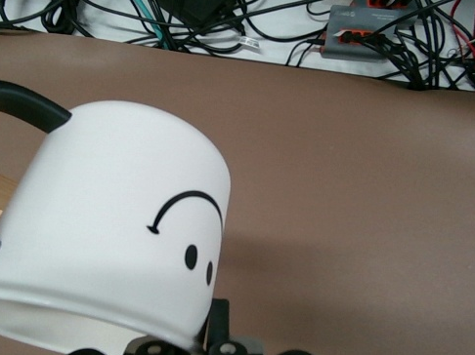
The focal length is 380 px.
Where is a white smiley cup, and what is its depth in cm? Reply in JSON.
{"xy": [100, 259], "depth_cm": 11.0}
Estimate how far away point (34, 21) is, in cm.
54.1
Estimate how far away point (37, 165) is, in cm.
13.0
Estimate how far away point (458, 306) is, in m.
0.47
